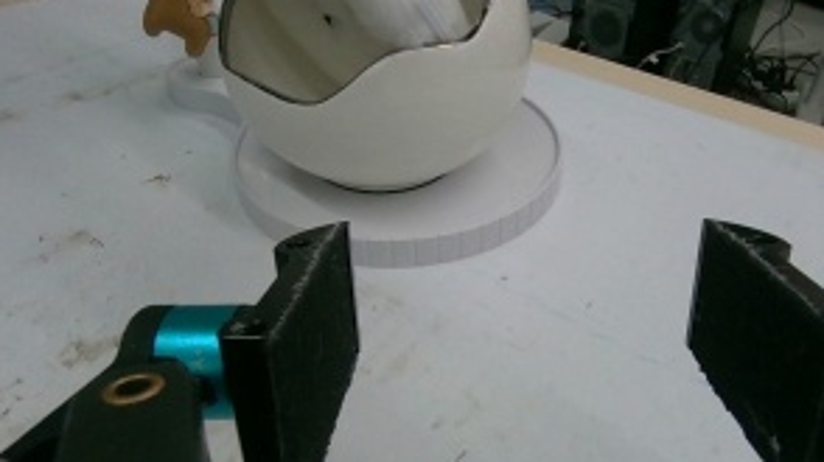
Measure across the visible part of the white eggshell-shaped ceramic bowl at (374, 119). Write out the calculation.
Physical size ≈ 12.2 cm
Edge pixels: (227, 85), (526, 72)
Size in the image = sqrt((526 - 227)^2 + (85 - 72)^2) = 299 px
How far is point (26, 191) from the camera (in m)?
0.299
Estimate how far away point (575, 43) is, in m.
1.557
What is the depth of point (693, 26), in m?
1.551
